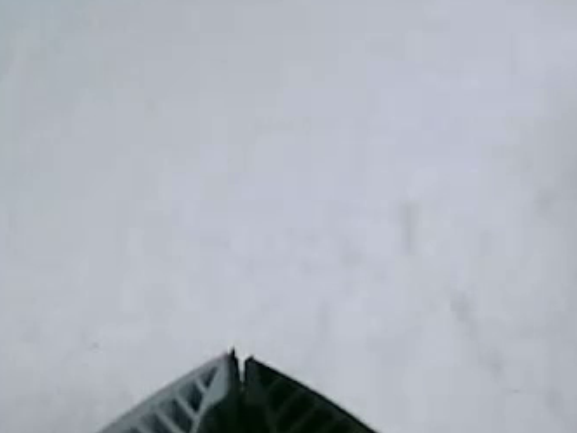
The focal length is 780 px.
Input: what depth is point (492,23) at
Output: 322 mm
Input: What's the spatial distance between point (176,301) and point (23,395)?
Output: 60 mm
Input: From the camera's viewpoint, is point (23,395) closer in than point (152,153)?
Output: yep
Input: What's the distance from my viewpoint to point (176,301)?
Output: 273 mm
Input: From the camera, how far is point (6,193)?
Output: 330 mm
